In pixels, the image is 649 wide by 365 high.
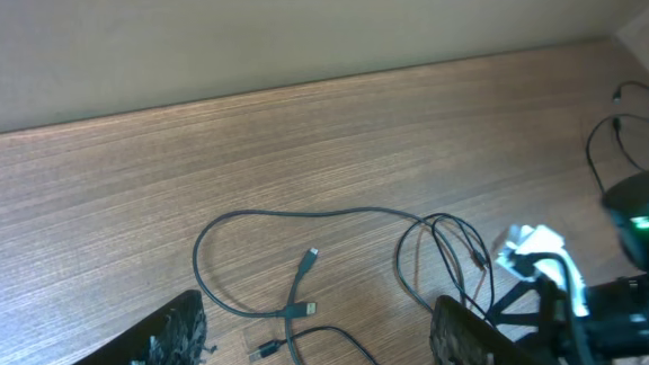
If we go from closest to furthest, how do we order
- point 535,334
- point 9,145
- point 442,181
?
point 535,334 < point 9,145 < point 442,181

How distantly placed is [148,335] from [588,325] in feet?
1.092

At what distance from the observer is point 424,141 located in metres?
0.538

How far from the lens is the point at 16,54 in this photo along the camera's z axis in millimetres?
330

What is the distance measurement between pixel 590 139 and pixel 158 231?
706 millimetres

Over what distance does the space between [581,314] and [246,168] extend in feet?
1.180

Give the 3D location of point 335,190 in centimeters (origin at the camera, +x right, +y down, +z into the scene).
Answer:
(1.3, 1.1, 46.4)

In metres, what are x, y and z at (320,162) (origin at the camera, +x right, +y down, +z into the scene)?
(-0.005, -0.026, 0.477)

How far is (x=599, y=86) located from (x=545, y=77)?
13.3 cm

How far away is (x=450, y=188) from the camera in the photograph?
51.2cm

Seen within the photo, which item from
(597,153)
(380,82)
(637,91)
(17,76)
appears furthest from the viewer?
(637,91)

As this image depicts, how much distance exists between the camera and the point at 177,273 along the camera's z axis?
0.375 m

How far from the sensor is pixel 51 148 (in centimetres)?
39.7

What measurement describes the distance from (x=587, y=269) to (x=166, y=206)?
0.565m

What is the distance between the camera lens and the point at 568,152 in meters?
0.610

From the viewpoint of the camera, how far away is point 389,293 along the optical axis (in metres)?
0.422

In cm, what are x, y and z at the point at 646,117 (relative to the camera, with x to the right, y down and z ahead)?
(63.2, -12.7, 71.3)

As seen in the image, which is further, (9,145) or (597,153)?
(597,153)

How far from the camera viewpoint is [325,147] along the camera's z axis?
48.9cm

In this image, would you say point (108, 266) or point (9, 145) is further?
point (9, 145)

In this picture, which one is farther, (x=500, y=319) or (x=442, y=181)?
(x=442, y=181)

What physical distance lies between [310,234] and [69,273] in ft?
0.806

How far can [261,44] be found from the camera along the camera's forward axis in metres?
0.440
